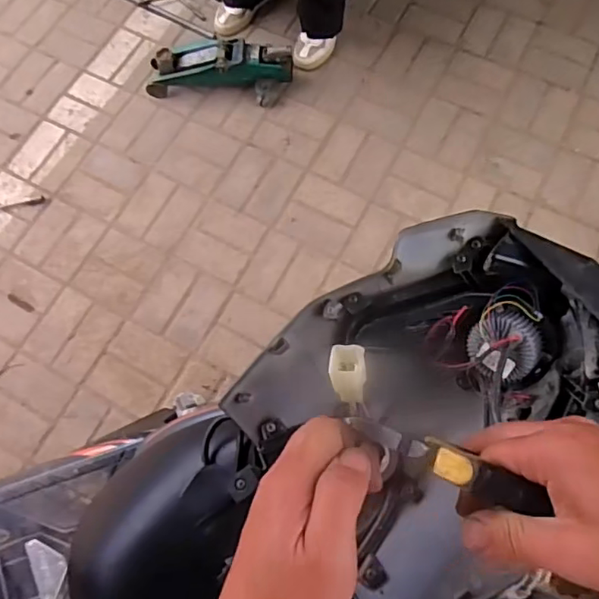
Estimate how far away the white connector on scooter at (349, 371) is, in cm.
28.1
